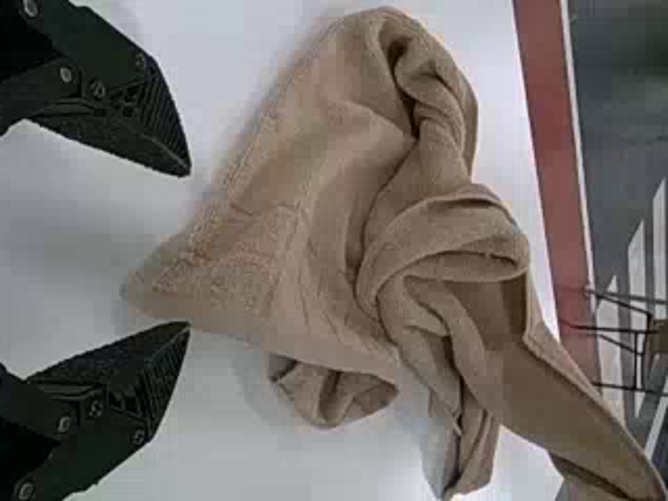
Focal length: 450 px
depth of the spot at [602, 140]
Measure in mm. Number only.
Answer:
3169
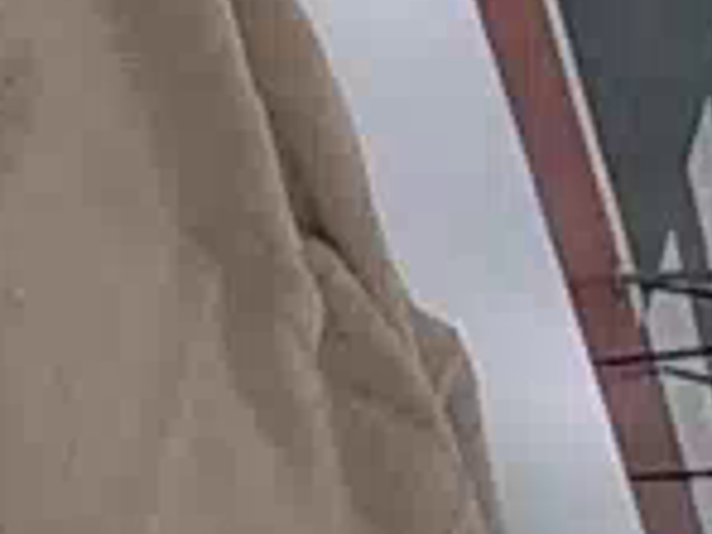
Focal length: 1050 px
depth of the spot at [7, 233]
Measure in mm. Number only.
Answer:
316
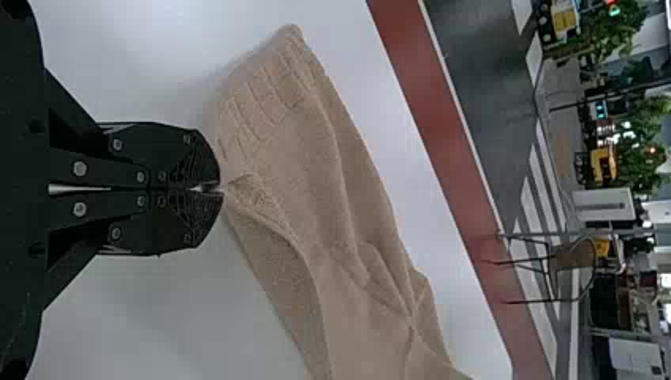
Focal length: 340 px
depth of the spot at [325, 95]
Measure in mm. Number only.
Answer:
428
